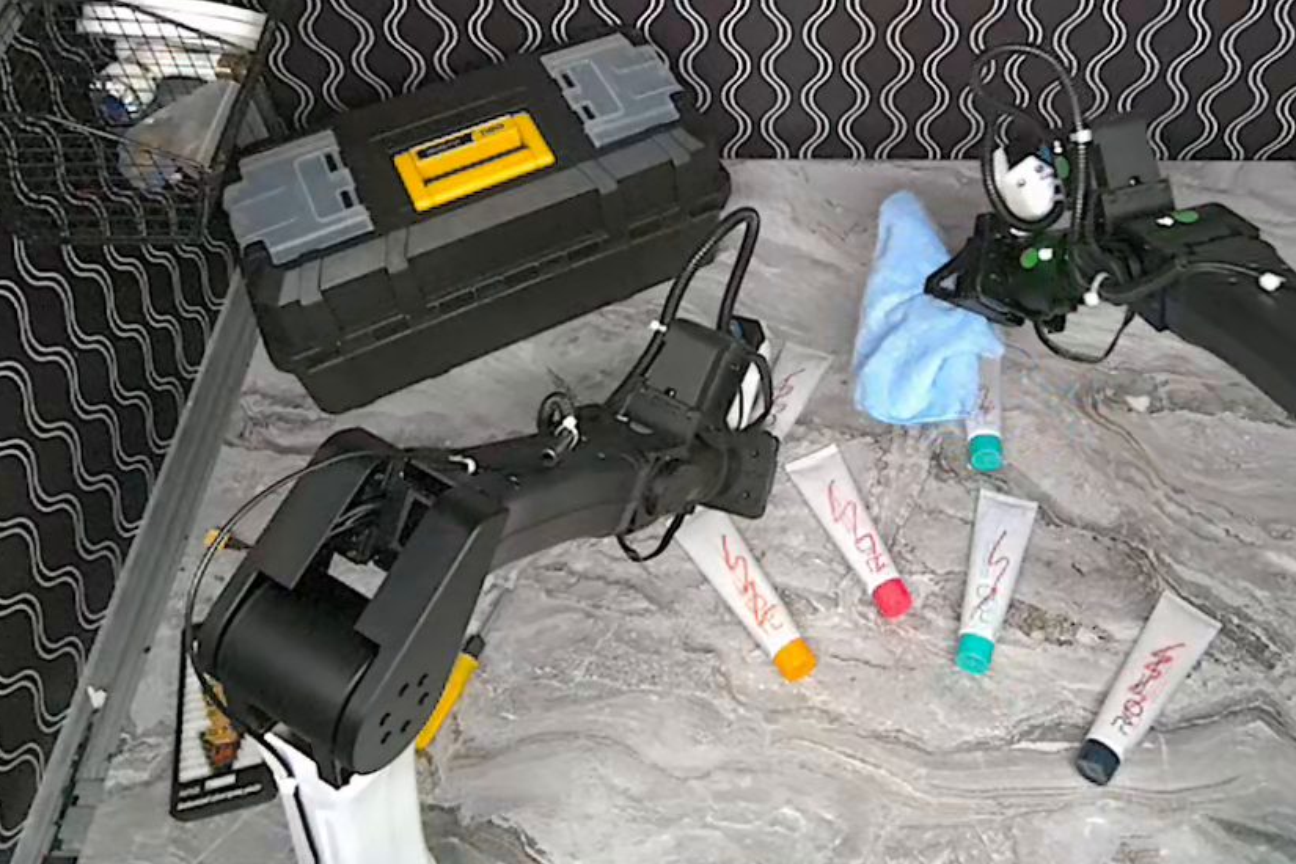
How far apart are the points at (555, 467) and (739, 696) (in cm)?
35.9
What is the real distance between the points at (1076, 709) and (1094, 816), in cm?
7.5
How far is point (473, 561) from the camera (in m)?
0.51
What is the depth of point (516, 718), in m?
0.87
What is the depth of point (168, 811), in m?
0.82
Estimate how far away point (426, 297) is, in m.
0.97
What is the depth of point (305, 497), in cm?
52.5
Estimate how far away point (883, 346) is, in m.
0.93
